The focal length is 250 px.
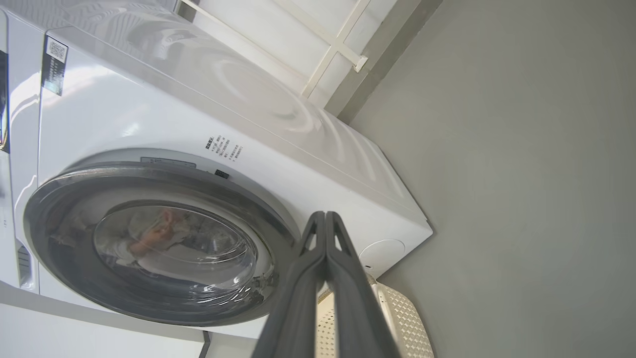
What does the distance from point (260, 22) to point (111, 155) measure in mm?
861

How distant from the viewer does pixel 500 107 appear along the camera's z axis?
0.494 metres

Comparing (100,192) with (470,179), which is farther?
(470,179)

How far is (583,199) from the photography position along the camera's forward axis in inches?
12.55

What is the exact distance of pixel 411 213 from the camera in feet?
1.603

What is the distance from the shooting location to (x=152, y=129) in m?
0.318

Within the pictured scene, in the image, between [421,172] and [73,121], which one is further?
[421,172]

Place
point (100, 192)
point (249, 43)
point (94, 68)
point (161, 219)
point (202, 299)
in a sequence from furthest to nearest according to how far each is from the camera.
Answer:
point (249, 43)
point (202, 299)
point (161, 219)
point (100, 192)
point (94, 68)

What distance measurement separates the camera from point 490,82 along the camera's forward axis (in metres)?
0.542

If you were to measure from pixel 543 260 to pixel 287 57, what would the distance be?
3.387 feet

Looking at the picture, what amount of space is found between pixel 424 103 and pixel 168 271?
798 millimetres

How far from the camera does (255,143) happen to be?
342 mm

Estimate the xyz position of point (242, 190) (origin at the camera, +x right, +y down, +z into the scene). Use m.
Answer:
(-0.108, 0.017, 0.341)

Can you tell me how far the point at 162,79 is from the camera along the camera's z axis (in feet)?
1.015

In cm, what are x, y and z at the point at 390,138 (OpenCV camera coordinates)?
(23.3, -12.9, 78.3)

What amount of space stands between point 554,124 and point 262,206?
1.620ft

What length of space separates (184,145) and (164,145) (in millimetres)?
27

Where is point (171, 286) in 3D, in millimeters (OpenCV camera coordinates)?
(-334, 244, 541)

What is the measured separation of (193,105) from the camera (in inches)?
12.26

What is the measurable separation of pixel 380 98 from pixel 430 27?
0.973 ft

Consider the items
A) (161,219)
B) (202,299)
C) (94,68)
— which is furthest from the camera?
(202,299)

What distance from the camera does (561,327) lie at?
0.942 feet

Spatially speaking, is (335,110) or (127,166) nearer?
(127,166)
